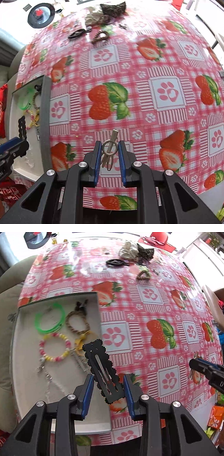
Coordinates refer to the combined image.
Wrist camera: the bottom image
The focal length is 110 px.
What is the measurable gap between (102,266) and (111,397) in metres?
0.358

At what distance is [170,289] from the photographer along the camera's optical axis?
29.9cm

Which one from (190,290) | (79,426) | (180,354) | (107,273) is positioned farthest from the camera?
(190,290)

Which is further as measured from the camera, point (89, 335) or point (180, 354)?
point (180, 354)

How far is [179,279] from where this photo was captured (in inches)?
13.02

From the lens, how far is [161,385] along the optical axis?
22.2cm

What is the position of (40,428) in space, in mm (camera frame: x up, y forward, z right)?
(-50, 37, -42)

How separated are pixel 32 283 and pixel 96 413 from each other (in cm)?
42.4

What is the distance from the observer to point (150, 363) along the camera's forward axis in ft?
0.751

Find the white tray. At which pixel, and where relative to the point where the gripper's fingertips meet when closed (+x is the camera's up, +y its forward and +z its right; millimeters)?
(26, 369), offset (-16, 53, -192)

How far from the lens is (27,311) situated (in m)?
0.202

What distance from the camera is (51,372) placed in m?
0.191

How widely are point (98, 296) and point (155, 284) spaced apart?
199 mm

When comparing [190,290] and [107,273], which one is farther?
[190,290]

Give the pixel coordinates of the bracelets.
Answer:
[54,347]

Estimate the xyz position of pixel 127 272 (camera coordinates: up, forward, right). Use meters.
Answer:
(0.229, 0.286, 0.053)

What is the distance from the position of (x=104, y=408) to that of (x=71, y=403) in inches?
6.16

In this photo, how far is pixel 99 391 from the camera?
0.197 metres

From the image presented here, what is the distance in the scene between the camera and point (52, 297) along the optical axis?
0.649 ft
